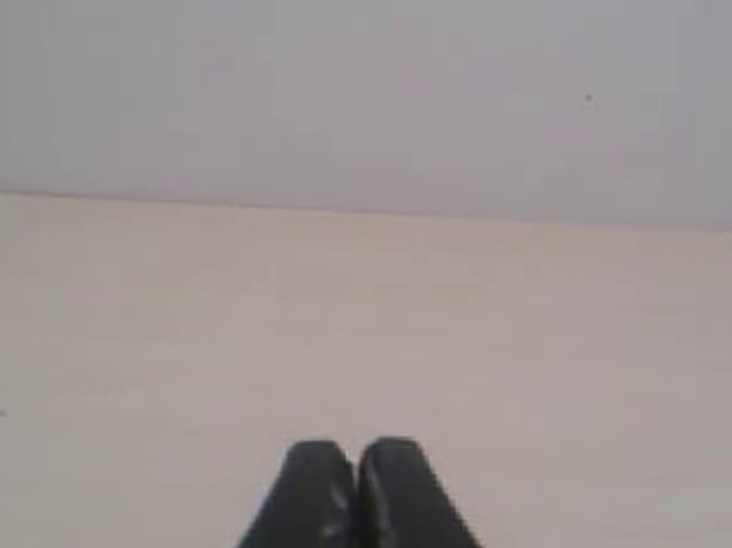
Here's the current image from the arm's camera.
How far back from the lens is point x=151, y=198? Answer: 71.6 cm
i need the depth for point x=470, y=279 Answer: 64.0 cm
Okay, how far behind point x=72, y=418 does point x=444, y=53 sit? Answer: 15.7 cm
How far does point x=44, y=530 lie from the point of view of this shot? Answer: 44.3 cm
Give the depth of point x=58, y=287 relative to the camera. Answer: 60.6 cm
Find the distance between point x=454, y=463 and the camera. Answer: 49.2 cm
Find the real distance, not the image one, between point x=444, y=53 and point x=470, y=279. Answer: 13.1 cm
Distance between point x=454, y=463 and point x=72, y=418 please Answer: 16.3 cm
